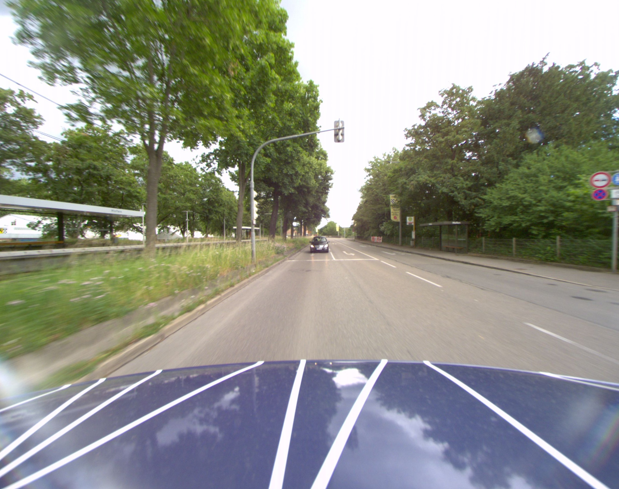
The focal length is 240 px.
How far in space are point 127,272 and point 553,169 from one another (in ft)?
64.1

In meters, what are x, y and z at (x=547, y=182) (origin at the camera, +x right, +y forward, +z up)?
(12.98, 13.38, 3.36)

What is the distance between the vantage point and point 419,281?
8448mm

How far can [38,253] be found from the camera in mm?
12489

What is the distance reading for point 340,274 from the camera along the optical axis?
1012 cm

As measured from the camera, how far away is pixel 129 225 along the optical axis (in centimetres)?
2672

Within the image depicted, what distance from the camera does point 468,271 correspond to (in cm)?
1118

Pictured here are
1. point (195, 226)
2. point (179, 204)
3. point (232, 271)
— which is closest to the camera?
point (232, 271)

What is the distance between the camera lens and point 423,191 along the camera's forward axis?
26.8 metres

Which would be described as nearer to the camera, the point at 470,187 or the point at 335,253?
the point at 470,187

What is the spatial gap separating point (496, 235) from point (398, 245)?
16964 millimetres

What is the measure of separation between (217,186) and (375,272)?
34.1 metres

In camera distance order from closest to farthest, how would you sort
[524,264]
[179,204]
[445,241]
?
1. [524,264]
2. [445,241]
3. [179,204]

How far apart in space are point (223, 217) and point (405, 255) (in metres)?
36.5

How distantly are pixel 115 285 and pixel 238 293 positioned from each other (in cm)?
350

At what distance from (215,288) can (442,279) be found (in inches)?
310

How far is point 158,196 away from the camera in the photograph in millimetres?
27884

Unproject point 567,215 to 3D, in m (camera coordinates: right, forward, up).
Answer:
(11.88, 11.35, 1.35)

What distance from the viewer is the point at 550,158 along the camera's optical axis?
1345 cm

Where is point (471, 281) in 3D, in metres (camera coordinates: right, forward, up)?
(5.74, 8.71, -1.32)

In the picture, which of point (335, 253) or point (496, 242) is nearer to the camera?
point (496, 242)

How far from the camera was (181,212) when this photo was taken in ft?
109
